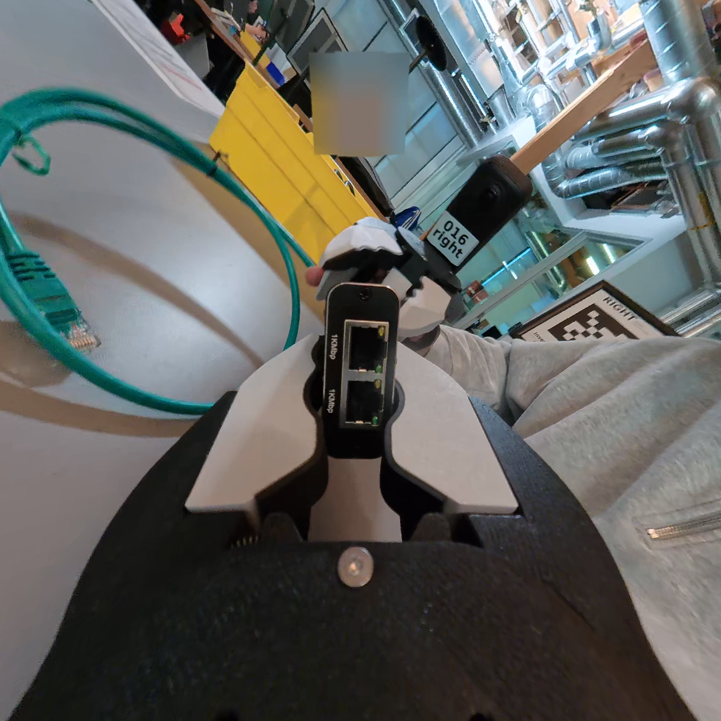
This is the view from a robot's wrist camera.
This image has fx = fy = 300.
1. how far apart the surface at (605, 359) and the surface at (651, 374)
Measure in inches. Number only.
1.7
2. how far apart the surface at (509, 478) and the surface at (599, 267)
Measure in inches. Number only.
188.4
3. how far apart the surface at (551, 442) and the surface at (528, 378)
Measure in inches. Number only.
4.1
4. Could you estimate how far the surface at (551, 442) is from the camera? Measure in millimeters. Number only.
322
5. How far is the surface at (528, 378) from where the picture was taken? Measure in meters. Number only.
0.402
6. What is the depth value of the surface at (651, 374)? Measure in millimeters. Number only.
318
